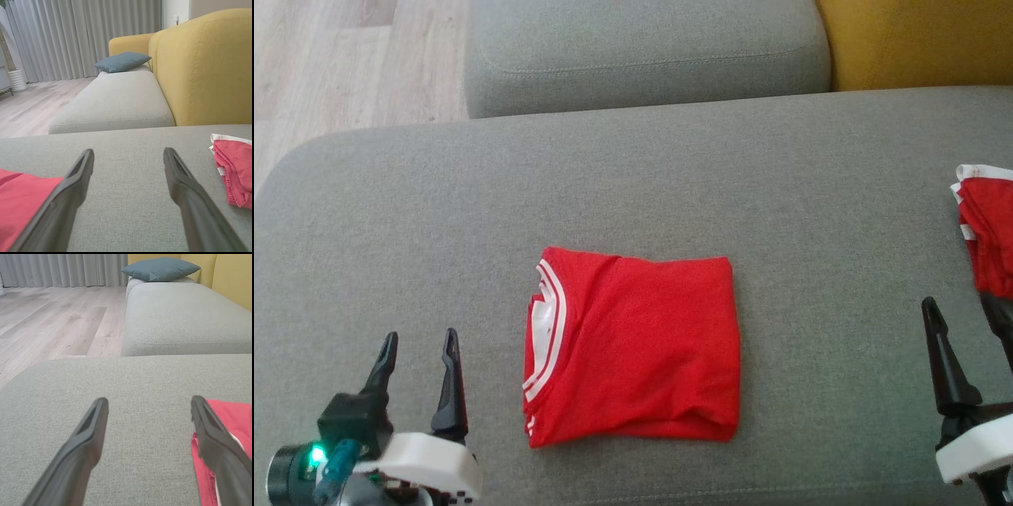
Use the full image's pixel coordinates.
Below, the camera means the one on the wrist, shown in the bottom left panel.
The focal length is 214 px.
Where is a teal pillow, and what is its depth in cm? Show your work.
Position in the image: (159, 268)
Edges: (122, 269), (200, 269)
Span in the image = 200 - 122 = 78 px
True span ≈ 64.6 cm
Distance from the camera = focal length · true span / span in the image = 214 · 64.6 / 78 = 177.2 cm
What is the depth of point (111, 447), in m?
0.269
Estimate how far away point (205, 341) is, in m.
0.672
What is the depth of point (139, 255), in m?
2.577
